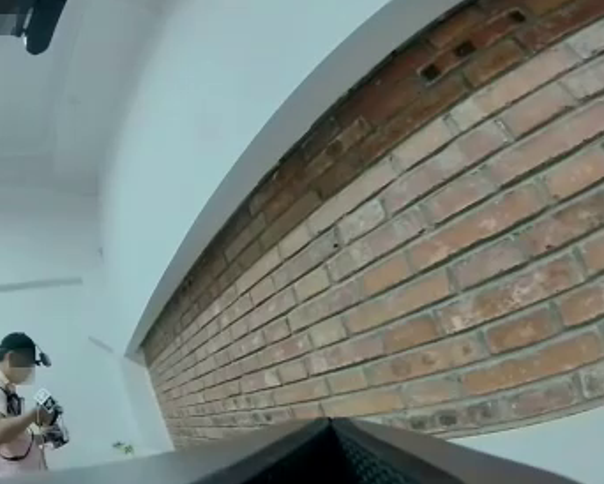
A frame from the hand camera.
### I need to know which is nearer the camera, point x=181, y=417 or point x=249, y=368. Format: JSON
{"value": "point x=249, y=368"}

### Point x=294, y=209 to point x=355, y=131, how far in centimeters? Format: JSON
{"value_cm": 22.9}

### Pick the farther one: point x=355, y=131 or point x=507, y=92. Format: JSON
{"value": "point x=355, y=131"}

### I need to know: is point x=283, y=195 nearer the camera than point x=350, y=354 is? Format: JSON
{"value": false}

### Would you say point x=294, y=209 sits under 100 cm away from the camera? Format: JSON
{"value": true}

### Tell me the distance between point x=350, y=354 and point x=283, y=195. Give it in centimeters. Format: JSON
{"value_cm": 41.6}

